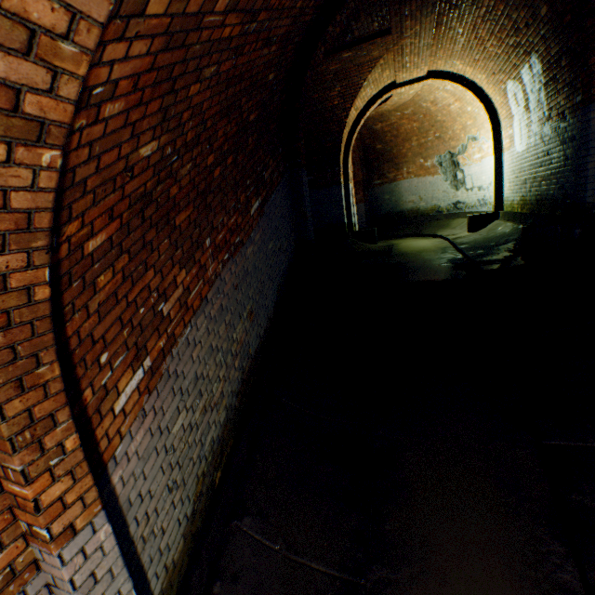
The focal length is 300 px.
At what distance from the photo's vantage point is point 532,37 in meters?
5.22

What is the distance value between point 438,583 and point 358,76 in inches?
378

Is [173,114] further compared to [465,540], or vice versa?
[465,540]

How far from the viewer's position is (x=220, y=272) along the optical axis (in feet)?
10.8

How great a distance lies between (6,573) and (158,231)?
2126 mm

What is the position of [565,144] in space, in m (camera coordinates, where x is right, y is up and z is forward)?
(4.58, 2.61, 5.08)

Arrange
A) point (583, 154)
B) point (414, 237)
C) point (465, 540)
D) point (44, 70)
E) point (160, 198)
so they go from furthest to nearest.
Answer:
point (414, 237)
point (583, 154)
point (465, 540)
point (160, 198)
point (44, 70)

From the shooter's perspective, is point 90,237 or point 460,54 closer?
point 90,237

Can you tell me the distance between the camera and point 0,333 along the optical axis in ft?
3.96

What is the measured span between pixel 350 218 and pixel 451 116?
5015 mm

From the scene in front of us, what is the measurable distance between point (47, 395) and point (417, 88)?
11.7 metres

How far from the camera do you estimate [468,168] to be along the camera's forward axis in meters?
10.7

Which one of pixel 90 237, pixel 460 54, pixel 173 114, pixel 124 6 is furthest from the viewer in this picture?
pixel 460 54

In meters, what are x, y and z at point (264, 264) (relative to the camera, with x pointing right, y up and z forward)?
(-0.48, 0.48, 4.35)

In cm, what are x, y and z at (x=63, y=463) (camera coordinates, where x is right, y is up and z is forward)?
(-121, -86, 154)

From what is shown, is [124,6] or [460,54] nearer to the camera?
[124,6]

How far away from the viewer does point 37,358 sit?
138 centimetres

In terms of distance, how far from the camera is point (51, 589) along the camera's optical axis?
167cm

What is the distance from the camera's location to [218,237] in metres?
3.28

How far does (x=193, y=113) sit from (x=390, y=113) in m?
11.6

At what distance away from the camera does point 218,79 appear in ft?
8.00

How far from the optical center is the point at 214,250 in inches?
126

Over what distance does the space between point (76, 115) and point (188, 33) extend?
0.87 metres
